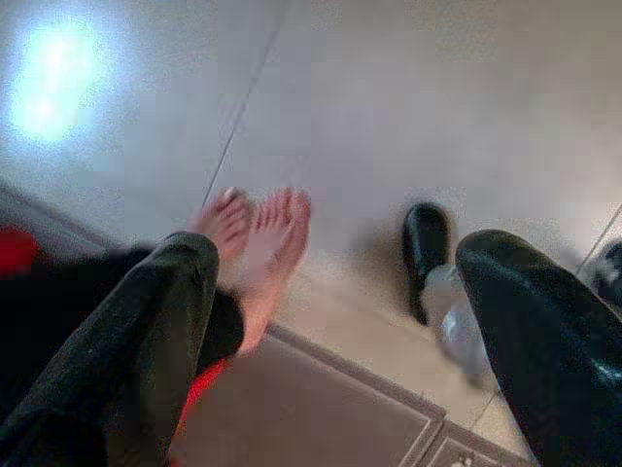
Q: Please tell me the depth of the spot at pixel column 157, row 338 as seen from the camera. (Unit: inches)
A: Approximately 2.6 in
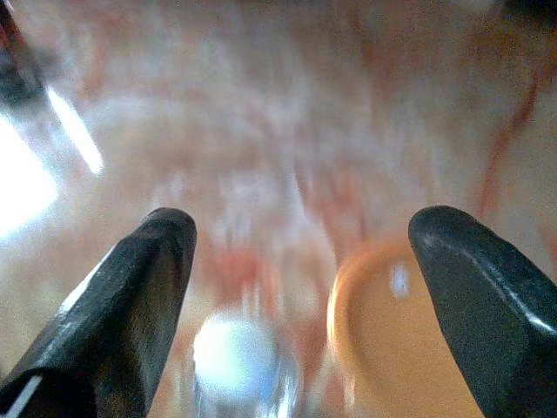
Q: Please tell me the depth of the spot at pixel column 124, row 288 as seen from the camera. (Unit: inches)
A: Approximately 2.5 in
